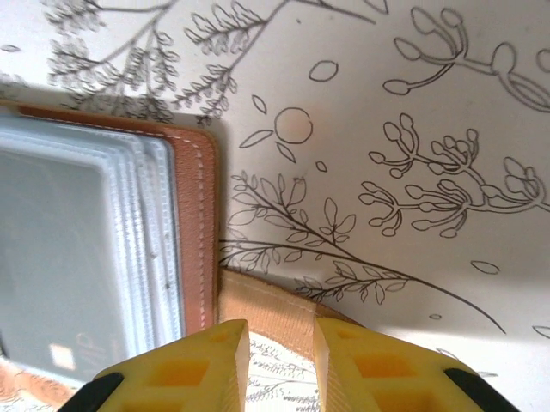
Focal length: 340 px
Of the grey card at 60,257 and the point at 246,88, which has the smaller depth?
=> The point at 246,88 is closer.
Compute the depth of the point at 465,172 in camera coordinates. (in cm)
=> The depth is 7.5cm.
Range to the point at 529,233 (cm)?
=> Roughly 7.7cm from the viewpoint.
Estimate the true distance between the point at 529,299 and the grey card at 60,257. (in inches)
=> About 5.1in apart.
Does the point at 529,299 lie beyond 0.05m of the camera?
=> yes
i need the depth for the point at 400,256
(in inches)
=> The camera is 3.4in from the point at 400,256.
